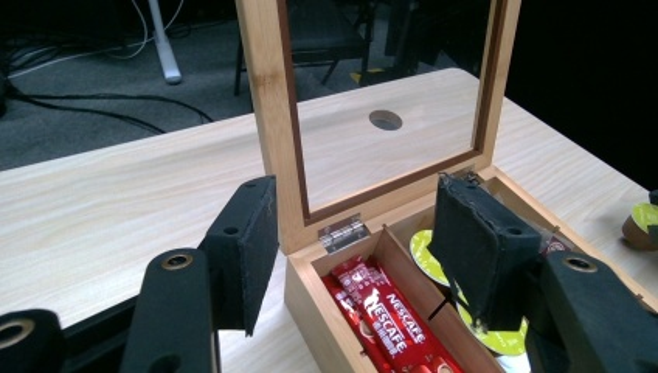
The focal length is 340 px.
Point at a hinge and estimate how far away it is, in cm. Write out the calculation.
Location: (346, 232)
Endpoints: (337, 223), (349, 245)
Size in the image = √((349 − 337)² + (245 − 223)²) = 25 px
Real size ≈ 1.8 cm
Depth = focal length × real size / size in the image = 340 × 1.8 / 25 = 24.5 cm
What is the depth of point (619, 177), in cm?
46.5
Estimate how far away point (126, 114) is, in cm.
136.4
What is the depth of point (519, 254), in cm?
7.1
